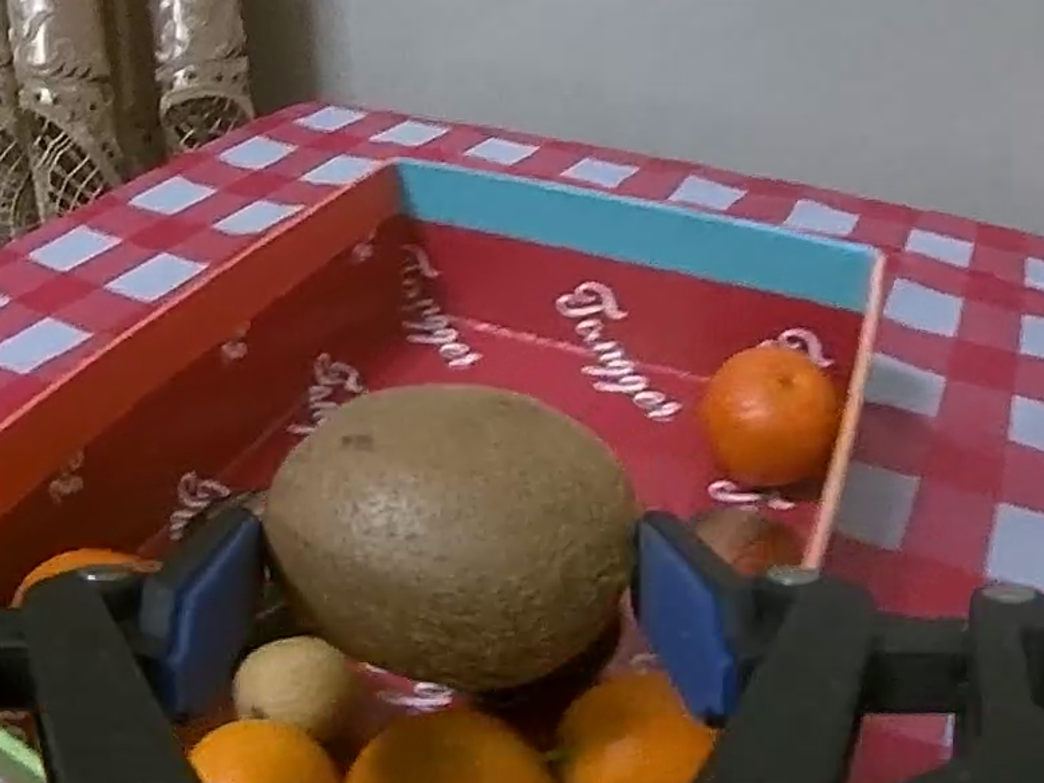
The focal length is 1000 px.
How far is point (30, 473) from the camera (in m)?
0.21
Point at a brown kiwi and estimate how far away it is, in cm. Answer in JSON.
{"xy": [453, 532], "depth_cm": 11.9}
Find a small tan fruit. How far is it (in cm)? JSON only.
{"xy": [292, 687], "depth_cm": 18.3}
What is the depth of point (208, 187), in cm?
48.0
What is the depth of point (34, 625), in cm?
8.2
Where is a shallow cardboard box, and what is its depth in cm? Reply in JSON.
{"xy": [156, 405], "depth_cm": 25.1}
